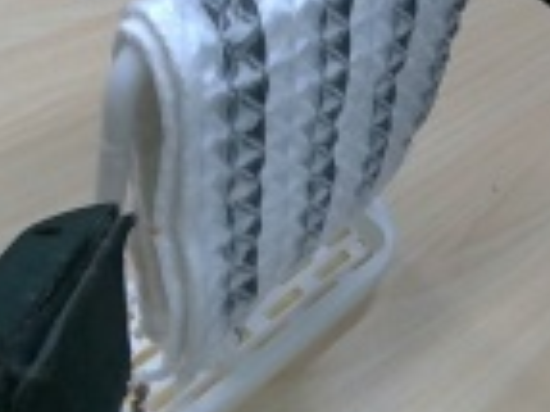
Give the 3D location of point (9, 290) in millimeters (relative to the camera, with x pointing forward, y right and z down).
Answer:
(78, -24, 8)

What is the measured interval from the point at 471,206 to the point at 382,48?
21.3 centimetres

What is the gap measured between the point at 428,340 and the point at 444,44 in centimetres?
15.1

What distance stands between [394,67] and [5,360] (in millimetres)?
191

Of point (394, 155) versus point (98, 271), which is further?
point (394, 155)

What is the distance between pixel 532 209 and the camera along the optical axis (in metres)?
0.43

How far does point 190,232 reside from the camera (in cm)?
18.9

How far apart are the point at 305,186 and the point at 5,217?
187 mm

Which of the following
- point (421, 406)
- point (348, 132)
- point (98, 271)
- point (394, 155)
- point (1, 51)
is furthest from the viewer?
point (1, 51)

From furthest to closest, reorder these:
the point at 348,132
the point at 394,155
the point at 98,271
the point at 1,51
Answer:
the point at 1,51 → the point at 394,155 → the point at 348,132 → the point at 98,271

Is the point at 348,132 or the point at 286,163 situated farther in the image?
the point at 348,132

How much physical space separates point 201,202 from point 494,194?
0.920 ft

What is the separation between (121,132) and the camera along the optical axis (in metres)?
0.18

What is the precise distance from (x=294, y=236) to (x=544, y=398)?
7.29 inches

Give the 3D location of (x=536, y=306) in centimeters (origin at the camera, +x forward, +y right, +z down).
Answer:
(39.3, 12.5, 4.8)

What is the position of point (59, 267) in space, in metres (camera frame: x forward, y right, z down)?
(0.082, -0.021, 0.006)

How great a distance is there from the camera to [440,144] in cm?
45.0

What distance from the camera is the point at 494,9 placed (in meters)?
0.54

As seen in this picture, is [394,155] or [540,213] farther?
[540,213]

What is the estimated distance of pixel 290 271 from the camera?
0.809 ft

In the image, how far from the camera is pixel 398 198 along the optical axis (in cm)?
42.0

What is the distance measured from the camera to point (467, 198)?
42.9 cm

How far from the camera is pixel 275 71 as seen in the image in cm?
18.9
